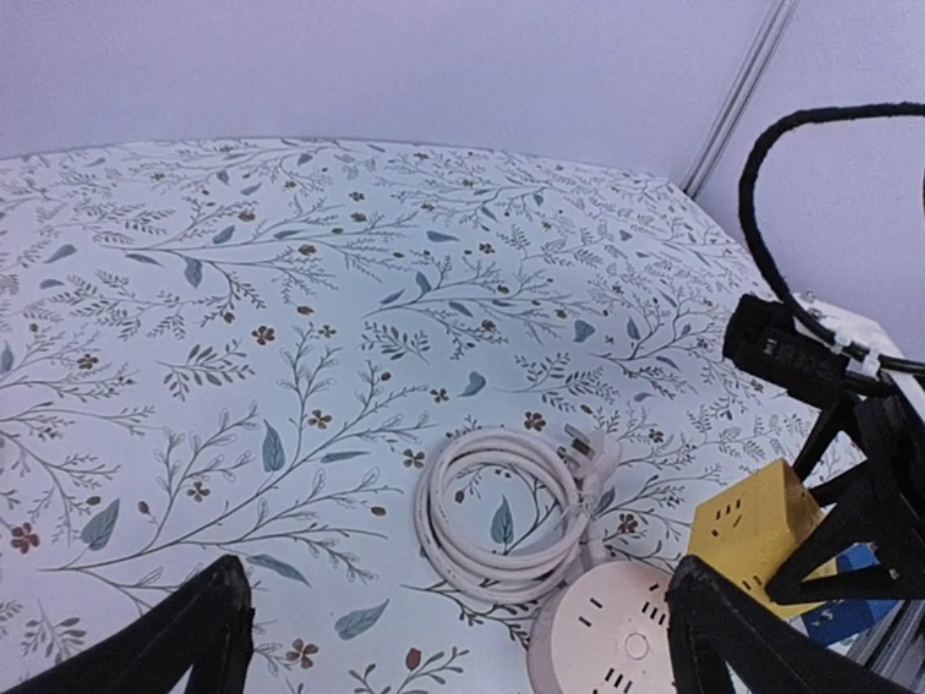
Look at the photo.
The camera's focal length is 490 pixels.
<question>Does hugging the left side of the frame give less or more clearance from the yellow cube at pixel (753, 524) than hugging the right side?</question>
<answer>More.</answer>
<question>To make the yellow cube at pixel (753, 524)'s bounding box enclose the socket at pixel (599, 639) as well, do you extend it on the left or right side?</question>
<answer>Left.</answer>
